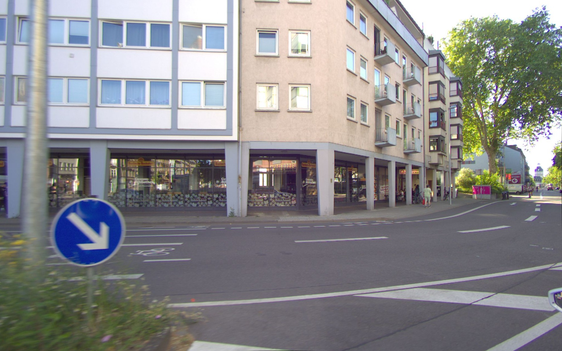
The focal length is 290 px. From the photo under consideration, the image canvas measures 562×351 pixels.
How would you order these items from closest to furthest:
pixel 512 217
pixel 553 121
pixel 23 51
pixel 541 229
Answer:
pixel 23 51 < pixel 541 229 < pixel 512 217 < pixel 553 121

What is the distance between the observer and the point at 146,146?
55.1ft

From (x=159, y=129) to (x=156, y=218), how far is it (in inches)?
167

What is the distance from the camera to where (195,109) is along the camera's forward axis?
1431 cm

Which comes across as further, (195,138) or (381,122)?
(381,122)

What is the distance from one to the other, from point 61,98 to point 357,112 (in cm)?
1587

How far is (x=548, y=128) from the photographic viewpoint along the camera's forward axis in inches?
1864

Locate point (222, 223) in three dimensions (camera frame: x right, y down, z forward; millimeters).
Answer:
(-2297, 1686, 10946)

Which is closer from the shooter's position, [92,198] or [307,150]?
[92,198]

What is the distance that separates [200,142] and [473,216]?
13343mm

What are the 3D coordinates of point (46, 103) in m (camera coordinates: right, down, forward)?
(-11.31, -3.42, 13.80)

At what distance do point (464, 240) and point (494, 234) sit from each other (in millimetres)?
1694

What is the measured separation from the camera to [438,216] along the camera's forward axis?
13304mm

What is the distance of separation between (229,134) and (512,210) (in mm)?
15476

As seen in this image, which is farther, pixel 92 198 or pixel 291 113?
pixel 291 113

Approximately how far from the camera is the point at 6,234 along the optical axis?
8.51 meters

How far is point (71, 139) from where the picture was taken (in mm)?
14300

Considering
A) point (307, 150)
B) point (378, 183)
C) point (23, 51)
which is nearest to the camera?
point (23, 51)

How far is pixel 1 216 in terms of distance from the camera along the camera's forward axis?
12553mm

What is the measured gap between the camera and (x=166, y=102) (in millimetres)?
14264

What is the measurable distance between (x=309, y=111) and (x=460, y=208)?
37.3 feet

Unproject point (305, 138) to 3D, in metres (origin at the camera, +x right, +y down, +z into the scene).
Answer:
(1.16, -1.95, 15.08)

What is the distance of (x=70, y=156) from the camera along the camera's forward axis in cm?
2155
